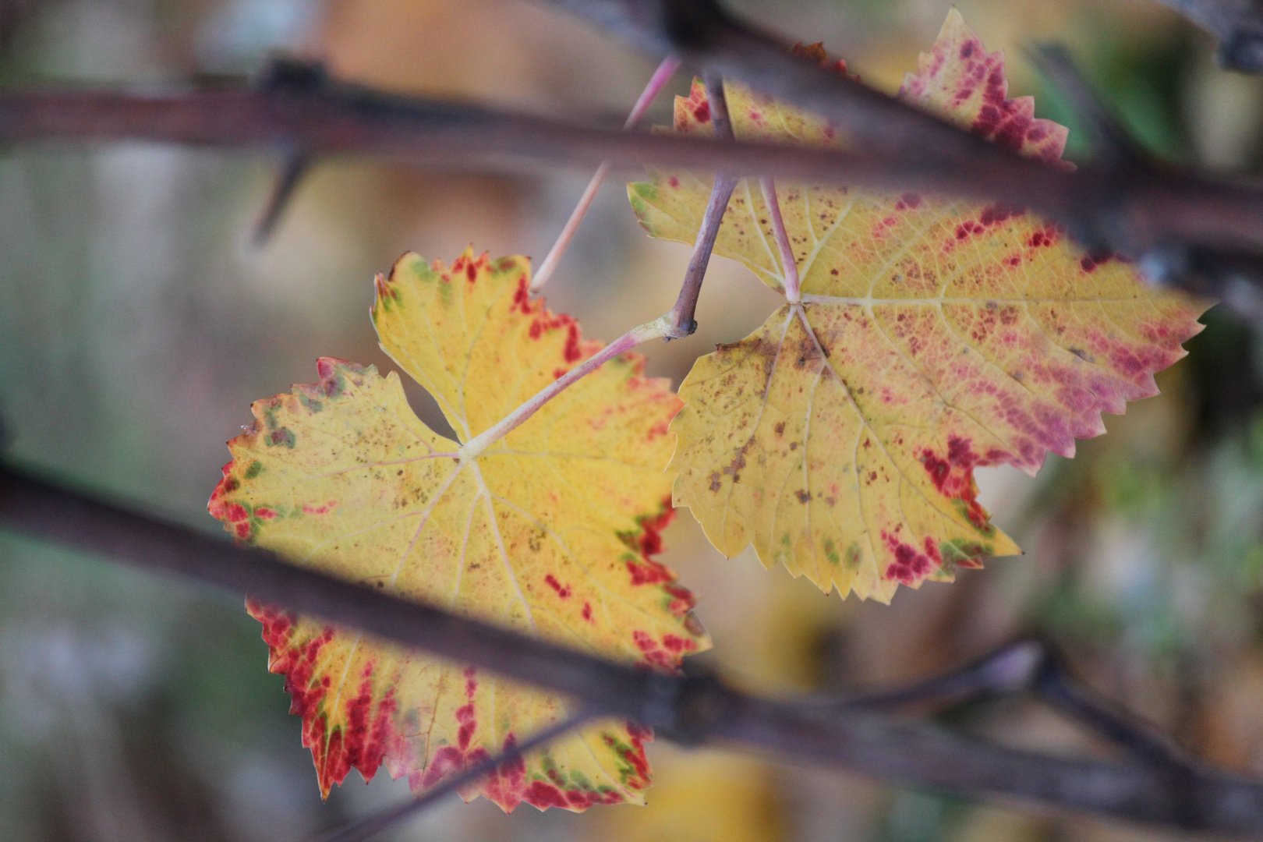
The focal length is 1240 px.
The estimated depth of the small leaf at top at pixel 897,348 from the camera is twenty-three centimetres.
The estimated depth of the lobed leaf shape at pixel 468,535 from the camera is twenty-four centimetres.
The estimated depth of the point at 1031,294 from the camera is twenty-two centimetres.
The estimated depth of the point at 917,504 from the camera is twenty-three centimetres.
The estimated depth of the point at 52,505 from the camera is fourteen centimetres.
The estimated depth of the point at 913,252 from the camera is twenty-three centimetres.
